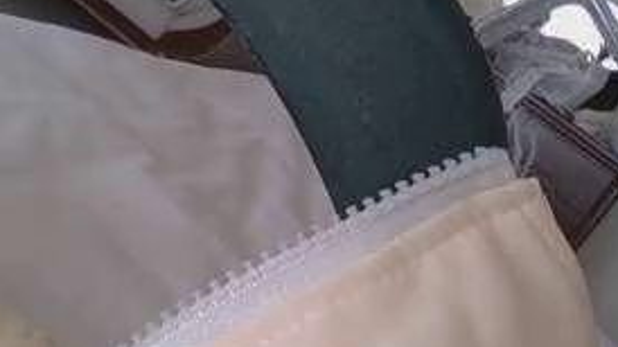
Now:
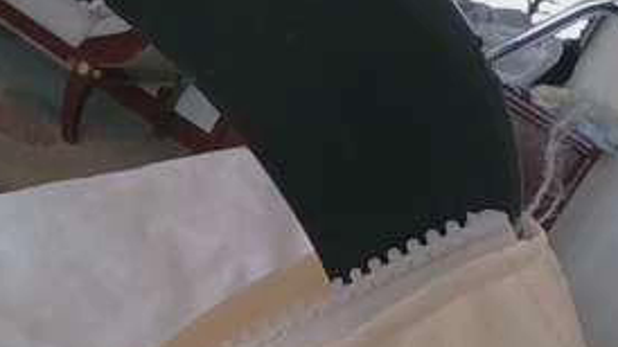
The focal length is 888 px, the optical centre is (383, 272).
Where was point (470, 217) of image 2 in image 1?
moved
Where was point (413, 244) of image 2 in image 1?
moved
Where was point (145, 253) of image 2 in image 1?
[180, 99]
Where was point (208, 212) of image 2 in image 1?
[242, 102]
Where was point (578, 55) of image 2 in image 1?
out of view
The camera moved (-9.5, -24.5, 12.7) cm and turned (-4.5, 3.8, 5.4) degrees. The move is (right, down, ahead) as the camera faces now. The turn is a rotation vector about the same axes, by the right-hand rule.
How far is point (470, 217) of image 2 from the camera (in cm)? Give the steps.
In image 1: it moved, so can't triangulate
Depth by eye: about 16.7 cm
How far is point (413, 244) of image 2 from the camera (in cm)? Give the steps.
In image 1: it moved, so can't triangulate
Depth by eye: about 16.3 cm
